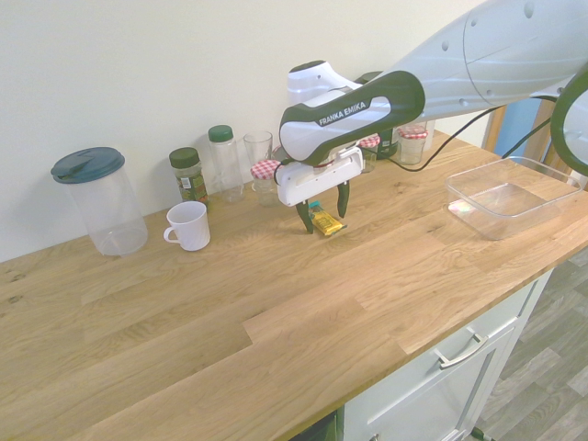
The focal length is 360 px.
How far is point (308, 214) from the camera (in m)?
0.779
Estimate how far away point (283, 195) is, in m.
0.718
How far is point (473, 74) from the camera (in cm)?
37.4
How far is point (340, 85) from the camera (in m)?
0.590
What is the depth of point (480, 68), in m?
0.364
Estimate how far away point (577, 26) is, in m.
0.300
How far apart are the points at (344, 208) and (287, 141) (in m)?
0.309
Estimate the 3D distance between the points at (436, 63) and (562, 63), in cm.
11.4
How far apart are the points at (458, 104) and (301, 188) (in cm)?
37.1
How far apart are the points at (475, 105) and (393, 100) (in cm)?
8.9
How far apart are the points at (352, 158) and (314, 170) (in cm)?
9.6
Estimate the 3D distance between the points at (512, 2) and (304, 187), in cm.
45.7
